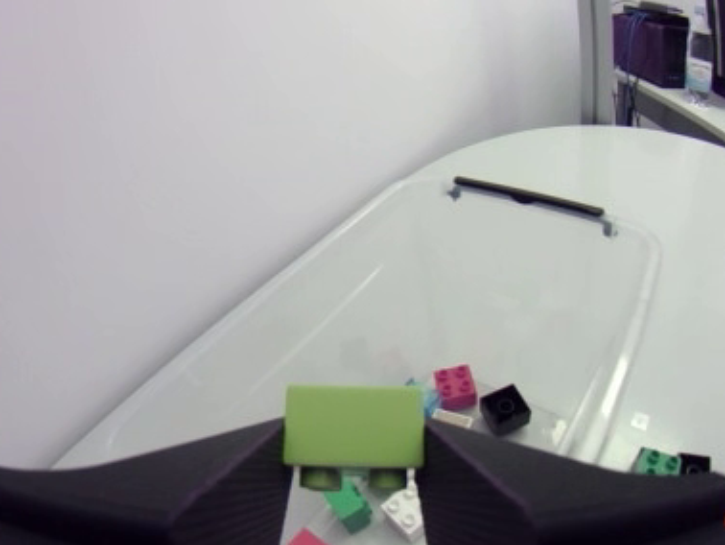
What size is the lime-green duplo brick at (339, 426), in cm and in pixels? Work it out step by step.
True size ≈ 3.0 cm
Edges: (284, 425), (422, 428)
Size in the image = √((422 - 284)² + (428 - 425)²) = 138 px
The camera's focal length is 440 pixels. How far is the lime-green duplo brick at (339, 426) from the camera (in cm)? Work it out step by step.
Distance = focal length × true size / size in the image = 440 × 3.0 / 138 = 9.6 cm
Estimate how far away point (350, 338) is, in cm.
29.1
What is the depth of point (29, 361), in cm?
36.1
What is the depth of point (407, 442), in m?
0.09
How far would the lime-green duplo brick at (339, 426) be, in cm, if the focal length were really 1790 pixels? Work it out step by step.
Distance = focal length × true size / size in the image = 1790 × 3.0 / 138 = 38.9 cm
